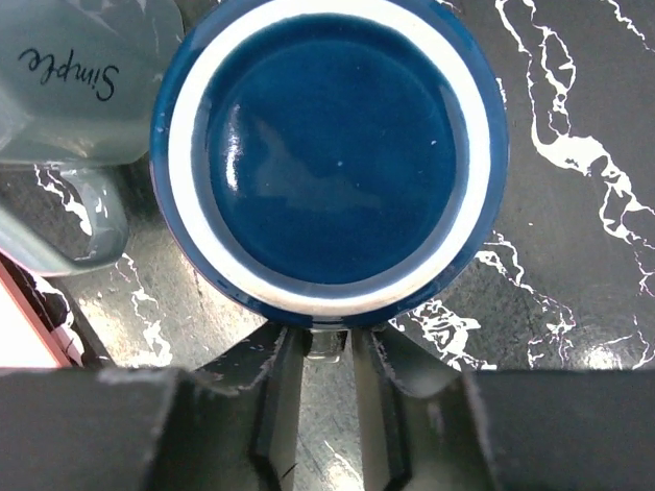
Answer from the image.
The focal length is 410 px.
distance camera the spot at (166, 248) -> ~7.2 in
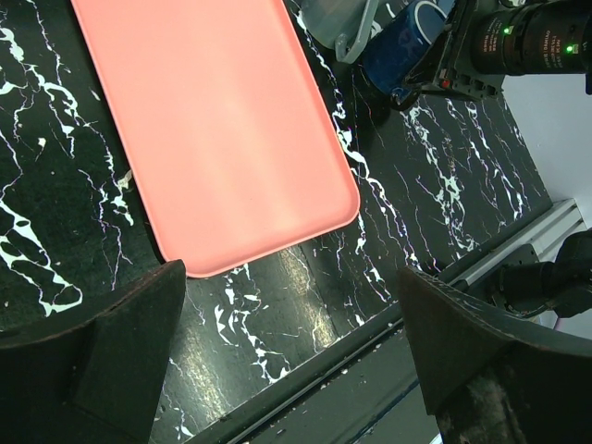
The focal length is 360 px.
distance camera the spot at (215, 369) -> ~11.7 in
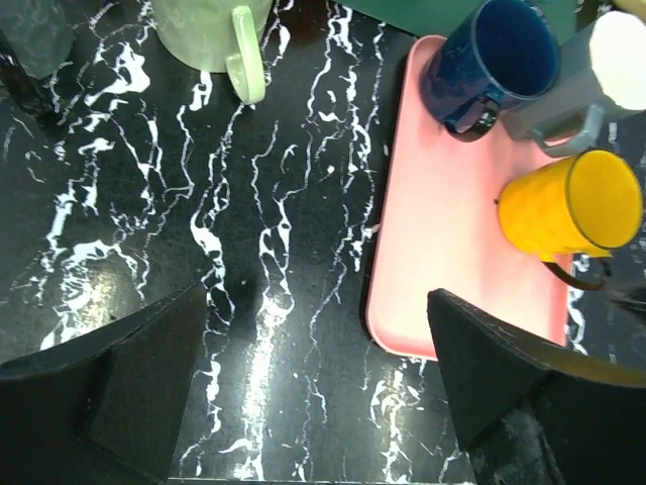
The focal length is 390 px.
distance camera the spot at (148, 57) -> ~12.0 in
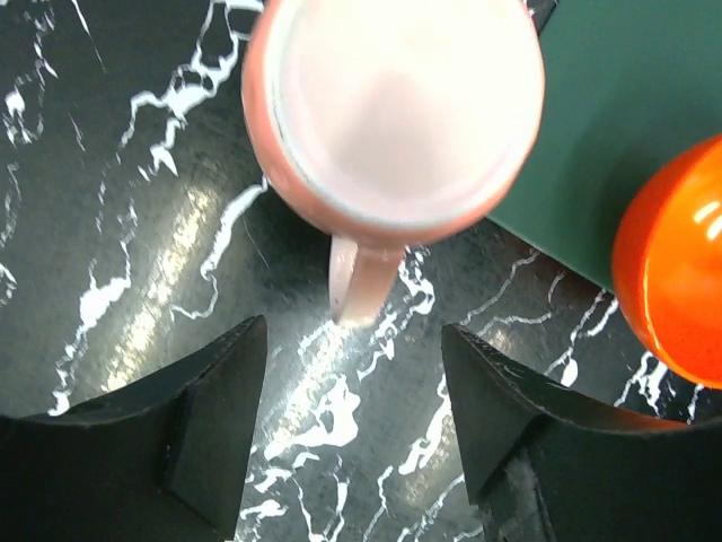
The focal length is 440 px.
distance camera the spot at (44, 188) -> ~7.1 in
